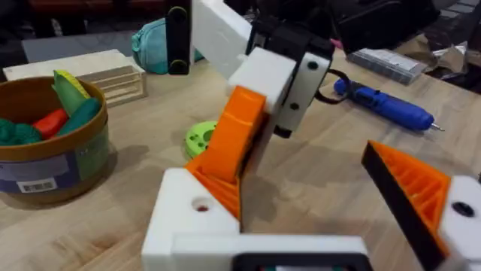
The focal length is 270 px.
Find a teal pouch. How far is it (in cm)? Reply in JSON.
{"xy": [149, 42], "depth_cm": 55.7}
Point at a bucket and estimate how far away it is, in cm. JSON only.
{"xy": [54, 168], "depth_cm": 27.7}
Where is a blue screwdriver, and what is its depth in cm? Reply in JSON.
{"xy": [400, 111], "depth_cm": 54.4}
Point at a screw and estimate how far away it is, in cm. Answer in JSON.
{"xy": [313, 65], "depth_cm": 20.3}
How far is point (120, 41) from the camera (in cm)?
145.8
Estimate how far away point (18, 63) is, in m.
2.117
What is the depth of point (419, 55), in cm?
134.6
